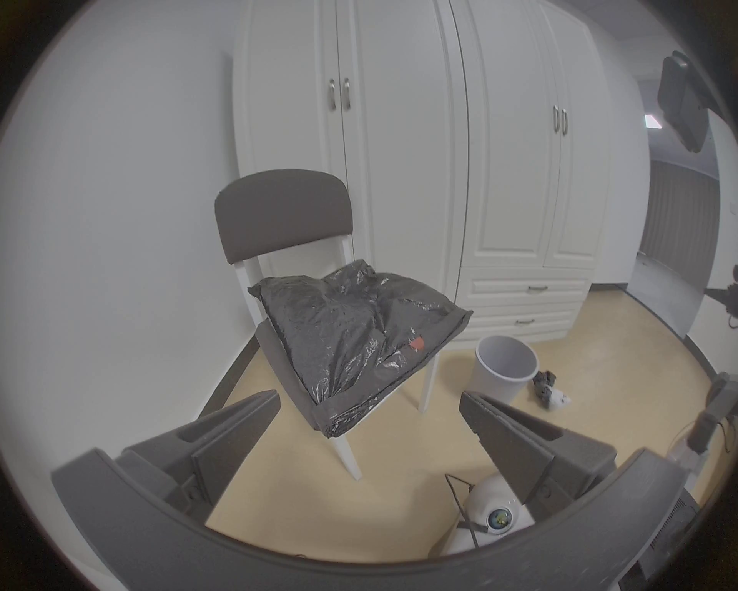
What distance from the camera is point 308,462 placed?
0.519 metres

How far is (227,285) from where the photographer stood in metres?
0.809

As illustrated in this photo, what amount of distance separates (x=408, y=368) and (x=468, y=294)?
0.605 meters

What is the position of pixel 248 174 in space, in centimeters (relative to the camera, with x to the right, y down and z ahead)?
(-43.3, -43.7, 57.8)

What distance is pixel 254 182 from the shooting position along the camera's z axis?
15.42 inches

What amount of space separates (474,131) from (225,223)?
0.759 m

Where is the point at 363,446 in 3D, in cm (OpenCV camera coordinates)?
(-1.8, 50.4, 57.4)

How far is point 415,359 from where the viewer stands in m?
0.303

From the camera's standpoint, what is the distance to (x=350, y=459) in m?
0.369

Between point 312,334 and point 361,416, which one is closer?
point 361,416

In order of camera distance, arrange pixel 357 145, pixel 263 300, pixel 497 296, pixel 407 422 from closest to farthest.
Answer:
pixel 263 300 → pixel 357 145 → pixel 407 422 → pixel 497 296

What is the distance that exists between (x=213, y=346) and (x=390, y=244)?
2.740ft

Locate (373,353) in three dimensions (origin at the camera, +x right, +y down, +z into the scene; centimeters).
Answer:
(0.6, 8.6, 29.4)

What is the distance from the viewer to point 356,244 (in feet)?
2.287

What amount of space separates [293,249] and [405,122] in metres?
0.581

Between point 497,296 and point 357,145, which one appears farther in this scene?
point 497,296

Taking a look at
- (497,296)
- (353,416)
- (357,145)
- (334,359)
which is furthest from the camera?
(497,296)

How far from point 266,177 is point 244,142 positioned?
0.332 metres

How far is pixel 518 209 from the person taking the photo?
1.908 feet

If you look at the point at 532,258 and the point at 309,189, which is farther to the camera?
the point at 532,258

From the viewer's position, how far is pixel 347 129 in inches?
19.85

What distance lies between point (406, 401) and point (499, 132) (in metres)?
1.023

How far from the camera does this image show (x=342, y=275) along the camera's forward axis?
24.07 inches
